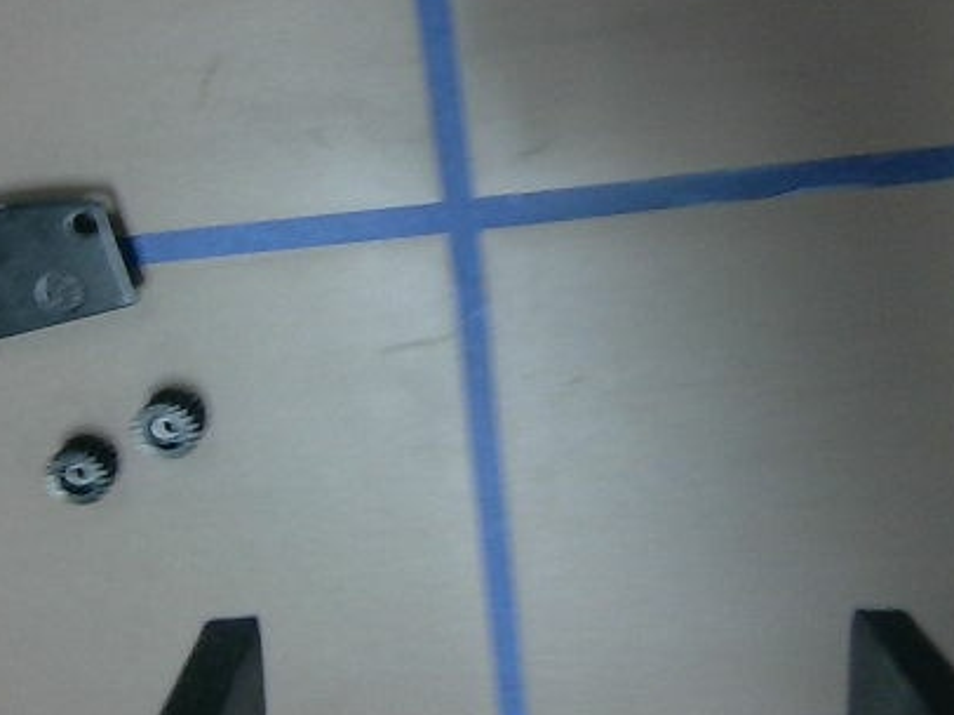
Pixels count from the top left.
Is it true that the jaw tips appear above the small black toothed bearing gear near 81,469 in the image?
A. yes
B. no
B

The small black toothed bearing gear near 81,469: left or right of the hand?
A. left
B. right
A

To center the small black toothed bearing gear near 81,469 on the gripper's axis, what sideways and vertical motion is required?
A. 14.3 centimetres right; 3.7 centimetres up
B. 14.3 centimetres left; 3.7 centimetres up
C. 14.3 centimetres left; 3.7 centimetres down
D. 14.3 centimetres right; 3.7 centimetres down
C

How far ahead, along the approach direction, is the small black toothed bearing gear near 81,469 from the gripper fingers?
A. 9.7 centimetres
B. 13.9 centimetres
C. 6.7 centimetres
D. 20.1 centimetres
D

